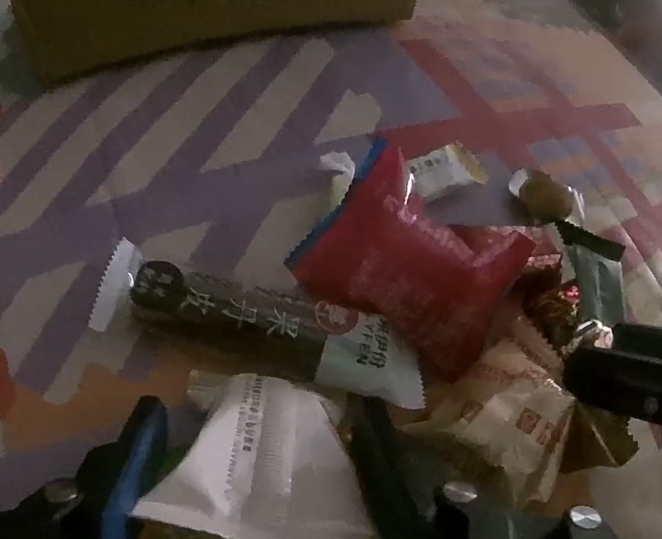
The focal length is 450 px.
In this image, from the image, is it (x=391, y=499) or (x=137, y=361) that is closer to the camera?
(x=391, y=499)

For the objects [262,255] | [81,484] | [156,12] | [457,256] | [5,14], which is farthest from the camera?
[5,14]

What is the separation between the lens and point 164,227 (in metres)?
0.159

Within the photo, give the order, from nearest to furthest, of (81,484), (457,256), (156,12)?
(81,484), (457,256), (156,12)

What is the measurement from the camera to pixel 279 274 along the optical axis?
158 millimetres

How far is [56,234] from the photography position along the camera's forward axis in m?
0.149

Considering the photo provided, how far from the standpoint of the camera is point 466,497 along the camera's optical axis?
0.075 metres

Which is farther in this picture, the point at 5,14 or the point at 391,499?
the point at 5,14

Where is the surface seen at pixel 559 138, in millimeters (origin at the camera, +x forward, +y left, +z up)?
(239, -141, 79)

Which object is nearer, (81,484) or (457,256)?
(81,484)

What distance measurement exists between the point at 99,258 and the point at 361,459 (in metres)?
0.115

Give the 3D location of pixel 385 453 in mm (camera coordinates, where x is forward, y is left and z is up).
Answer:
(93, -13, -40)

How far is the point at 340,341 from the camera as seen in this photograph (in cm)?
13.3

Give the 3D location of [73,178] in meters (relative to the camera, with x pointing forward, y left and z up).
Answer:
(0.164, 0.107, 0.040)

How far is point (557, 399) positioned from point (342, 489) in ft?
0.223

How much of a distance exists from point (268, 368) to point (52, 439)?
7.5 cm

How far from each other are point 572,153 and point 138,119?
0.239 metres

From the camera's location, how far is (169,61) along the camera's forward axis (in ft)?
0.689

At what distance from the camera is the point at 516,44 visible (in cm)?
29.4

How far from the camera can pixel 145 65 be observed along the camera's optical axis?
206 mm

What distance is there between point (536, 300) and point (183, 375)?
0.419 feet

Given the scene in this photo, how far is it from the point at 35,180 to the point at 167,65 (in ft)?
0.310

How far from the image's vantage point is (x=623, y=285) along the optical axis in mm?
177
